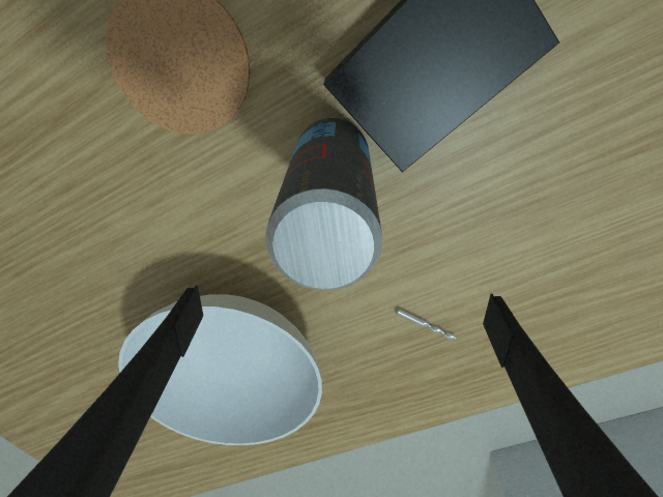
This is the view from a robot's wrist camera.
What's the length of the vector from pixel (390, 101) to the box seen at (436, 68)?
1.3 inches
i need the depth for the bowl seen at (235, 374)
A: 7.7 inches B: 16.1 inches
B
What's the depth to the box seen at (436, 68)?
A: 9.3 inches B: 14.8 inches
A
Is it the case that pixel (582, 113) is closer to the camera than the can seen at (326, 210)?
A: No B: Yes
A
